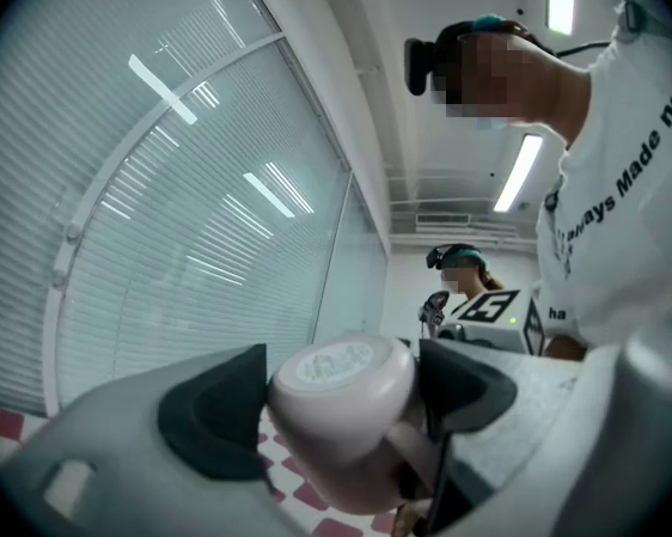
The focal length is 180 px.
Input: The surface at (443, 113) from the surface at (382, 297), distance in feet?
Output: 9.0 feet
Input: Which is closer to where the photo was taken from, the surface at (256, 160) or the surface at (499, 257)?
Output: The surface at (256, 160)
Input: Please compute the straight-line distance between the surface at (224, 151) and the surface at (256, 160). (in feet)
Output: 0.5 feet
